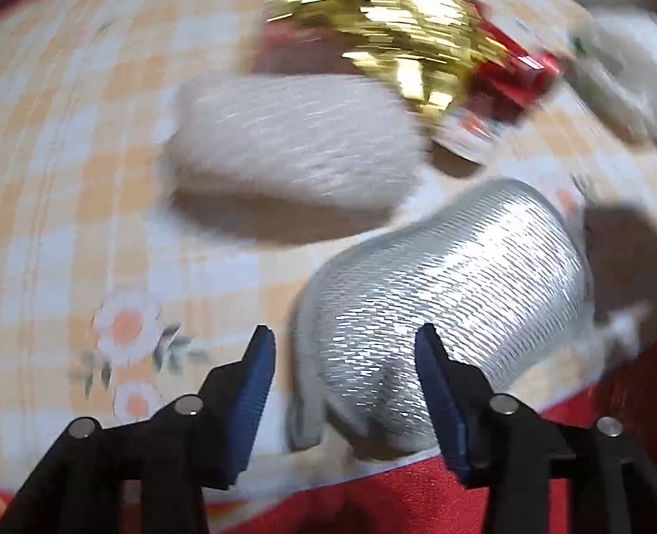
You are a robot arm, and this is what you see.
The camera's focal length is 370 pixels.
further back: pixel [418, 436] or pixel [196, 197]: Pixel [196, 197]
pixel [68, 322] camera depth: 154mm
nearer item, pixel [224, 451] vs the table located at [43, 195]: Pixel [224, 451]
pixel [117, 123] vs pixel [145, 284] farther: Pixel [117, 123]
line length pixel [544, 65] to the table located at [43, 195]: 336mm
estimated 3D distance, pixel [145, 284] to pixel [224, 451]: 123mm
